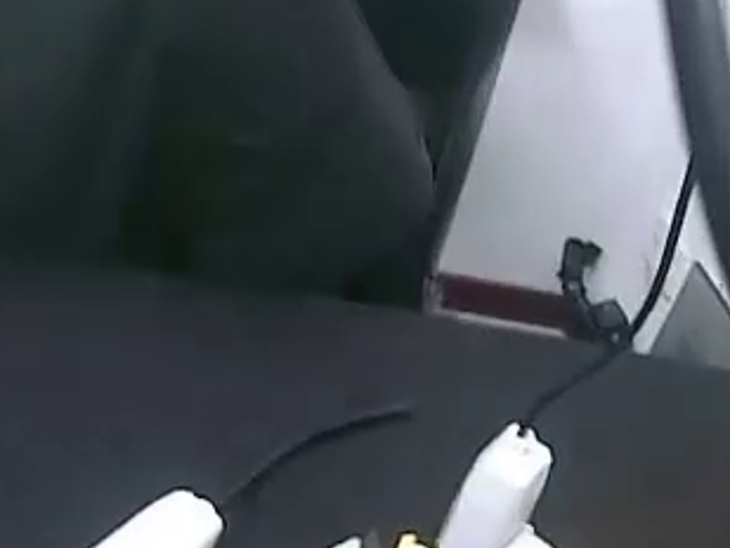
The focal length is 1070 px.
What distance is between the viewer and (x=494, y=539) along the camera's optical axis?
0.364 meters

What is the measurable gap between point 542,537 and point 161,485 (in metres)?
0.141

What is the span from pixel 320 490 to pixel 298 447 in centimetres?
2.4

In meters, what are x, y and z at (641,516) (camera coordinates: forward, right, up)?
(0.418, 0.110, -0.097)

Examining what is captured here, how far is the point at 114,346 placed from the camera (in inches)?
17.12

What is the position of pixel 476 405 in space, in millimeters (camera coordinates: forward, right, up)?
(457, 48, -56)

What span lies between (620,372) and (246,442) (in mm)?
198

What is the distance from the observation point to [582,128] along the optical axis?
4.507 ft

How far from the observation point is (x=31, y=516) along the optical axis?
0.349 metres

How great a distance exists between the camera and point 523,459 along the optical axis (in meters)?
0.369

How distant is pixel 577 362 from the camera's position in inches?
19.89

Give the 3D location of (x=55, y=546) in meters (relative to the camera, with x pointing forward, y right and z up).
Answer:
(0.339, -0.097, -0.086)

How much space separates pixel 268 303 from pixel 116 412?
0.348 ft

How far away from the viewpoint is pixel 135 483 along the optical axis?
37.2 cm

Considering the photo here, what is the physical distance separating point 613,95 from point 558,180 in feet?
0.432

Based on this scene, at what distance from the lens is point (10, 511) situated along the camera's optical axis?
13.72 inches

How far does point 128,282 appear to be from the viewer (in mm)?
477

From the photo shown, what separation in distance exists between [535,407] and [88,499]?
0.649 feet
